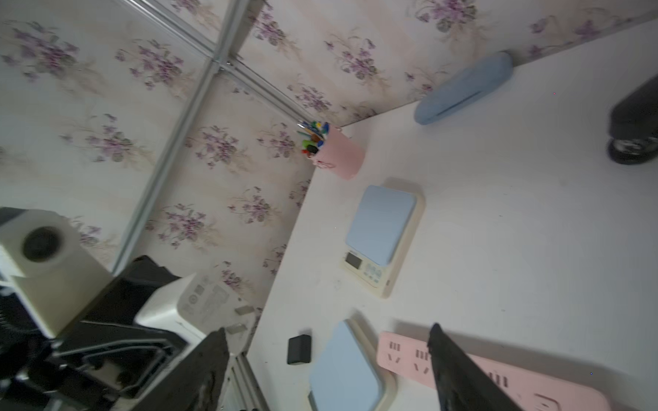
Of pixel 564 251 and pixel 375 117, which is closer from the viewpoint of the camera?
pixel 564 251

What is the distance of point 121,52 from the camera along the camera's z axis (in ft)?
1.934

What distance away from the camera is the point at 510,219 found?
0.317 meters

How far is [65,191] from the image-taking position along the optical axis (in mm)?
550

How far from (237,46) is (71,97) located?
1.292 feet

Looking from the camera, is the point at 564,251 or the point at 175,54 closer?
the point at 564,251

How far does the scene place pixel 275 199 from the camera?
0.824 metres

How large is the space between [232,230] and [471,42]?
0.709 m

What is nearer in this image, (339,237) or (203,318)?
(203,318)

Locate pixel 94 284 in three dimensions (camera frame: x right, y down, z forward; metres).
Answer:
(-0.190, 0.060, 0.196)

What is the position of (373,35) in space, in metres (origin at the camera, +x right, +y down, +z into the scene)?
(0.086, -0.308, 0.485)

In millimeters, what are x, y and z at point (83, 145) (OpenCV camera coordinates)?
(-571, -130, 563)

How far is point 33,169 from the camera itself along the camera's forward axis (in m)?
0.523

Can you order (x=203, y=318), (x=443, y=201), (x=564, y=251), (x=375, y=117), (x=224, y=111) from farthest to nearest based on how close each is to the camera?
1. (x=224, y=111)
2. (x=375, y=117)
3. (x=443, y=201)
4. (x=564, y=251)
5. (x=203, y=318)

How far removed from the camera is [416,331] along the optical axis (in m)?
0.359

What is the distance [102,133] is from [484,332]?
2.730 ft

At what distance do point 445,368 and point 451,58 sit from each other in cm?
51.7

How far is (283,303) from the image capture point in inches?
26.22

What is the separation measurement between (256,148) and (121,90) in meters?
0.349

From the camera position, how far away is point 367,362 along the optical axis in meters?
0.365

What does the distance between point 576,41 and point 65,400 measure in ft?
2.166

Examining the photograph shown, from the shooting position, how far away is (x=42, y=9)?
1.691ft

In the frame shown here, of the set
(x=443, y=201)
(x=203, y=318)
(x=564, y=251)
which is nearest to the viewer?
(x=203, y=318)
